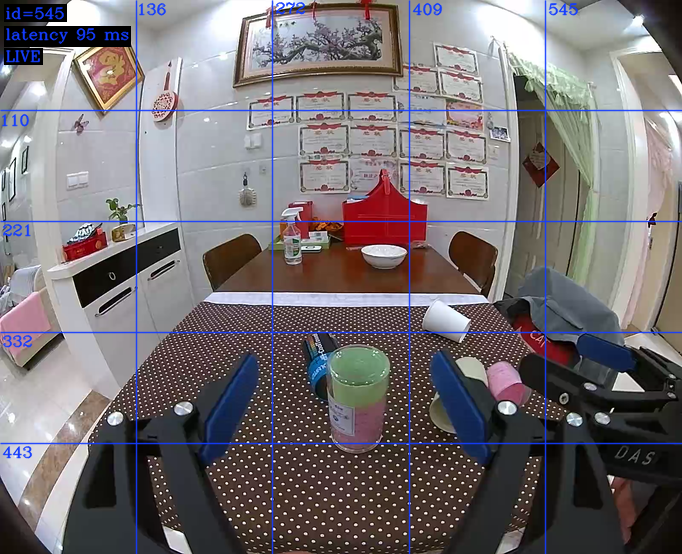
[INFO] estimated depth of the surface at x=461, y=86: 110.5 cm.
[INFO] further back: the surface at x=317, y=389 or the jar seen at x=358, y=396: The surface at x=317, y=389.
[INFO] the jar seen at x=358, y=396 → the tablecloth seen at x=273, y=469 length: 15.6 cm.
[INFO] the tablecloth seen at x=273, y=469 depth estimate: 25.5 cm.
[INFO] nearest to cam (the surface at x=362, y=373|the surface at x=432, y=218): The surface at x=362, y=373.
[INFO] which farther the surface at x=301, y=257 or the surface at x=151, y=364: The surface at x=301, y=257.
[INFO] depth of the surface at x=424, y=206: 120.2 cm.
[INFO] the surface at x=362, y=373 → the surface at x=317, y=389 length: 13.3 cm.
